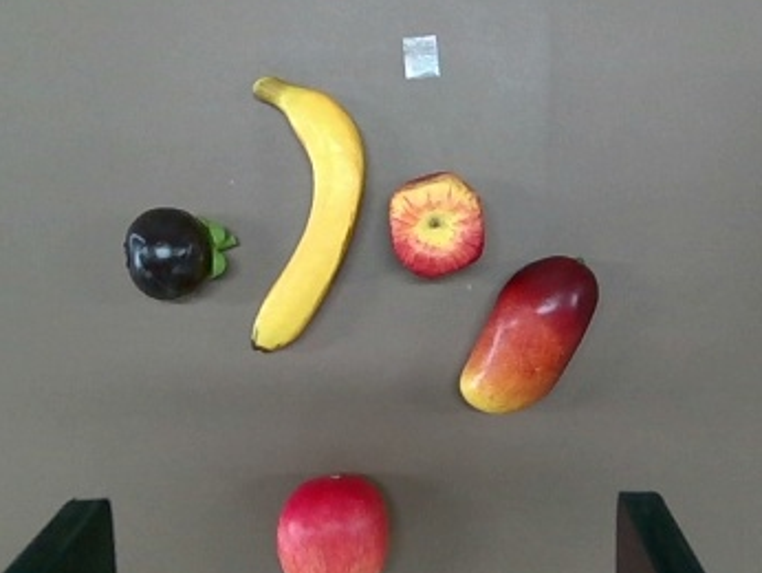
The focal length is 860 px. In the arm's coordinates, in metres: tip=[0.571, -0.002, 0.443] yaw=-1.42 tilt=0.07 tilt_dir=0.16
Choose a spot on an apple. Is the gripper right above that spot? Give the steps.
Apple: at (434, 210)
Where the gripper would land: (412, 275)
Gap right in the image ~ 0.016 m
Gap up in the image ~ 0.043 m
Image right, in the arm's axes = (cos(yaw), sin(yaw)) = (cos(-1.42), sin(-1.42)) = (0.150, -0.989)
Image up, in the arm's axes = (-sin(yaw), cos(yaw)) = (0.989, 0.150)
Move = gap right * image right + gap up * image up = 0.016 * (0.150, -0.989) + 0.043 * (0.989, 0.150) = (0.045, -0.009) m
Goal = tip + move = (0.571, -0.002) + (0.045, -0.009) = (0.616, -0.011) m
Distance to move = sqrt(0.045**2 + (-0.009)**2) = 0.046 m
Lined up (within 0.02 m)? 0.046 >= 0.02, so no
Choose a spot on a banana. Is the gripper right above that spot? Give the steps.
Banana: at (318, 117)
Where the gripper would land: (412, 275)
Gap right in the image ~ -0.063 m
Gap up in the image ~ 0.107 m
Image right, in the arm's axes = (cos(yaw), sin(yaw)) = (cos(-1.42), sin(-1.42)) = (0.150, -0.989)
Image up, in the arm's axes = (-sin(yaw), cos(yaw)) = (0.989, 0.150)
Move = gap right * image right + gap up * image up = -0.063 * (0.150, -0.989) + 0.107 * (0.989, 0.150) = (0.096, 0.078) m
Goal = tip + move = (0.571, -0.002) + (0.096, 0.078) = (0.667, 0.076) m
Distance to move = sqrt(0.096**2 + 0.078**2) = 0.124 m
Lined up (within 0.02 m)? 0.124 >= 0.02, so no
